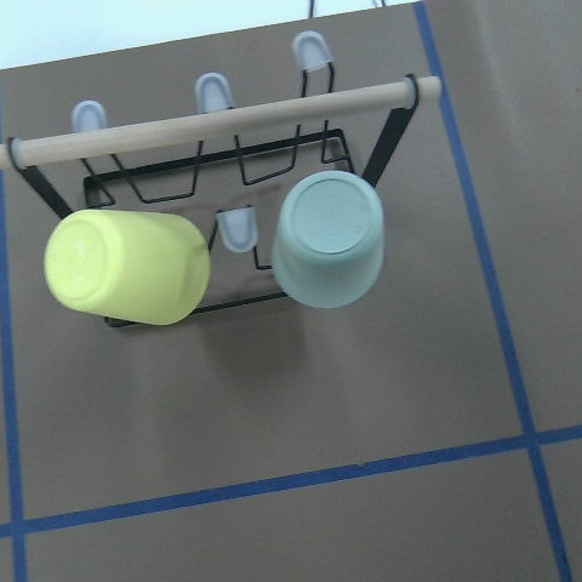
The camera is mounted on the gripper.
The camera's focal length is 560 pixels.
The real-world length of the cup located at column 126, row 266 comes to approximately 0.104m.
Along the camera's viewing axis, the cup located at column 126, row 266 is 0.312m out.
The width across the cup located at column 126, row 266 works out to 0.065m.
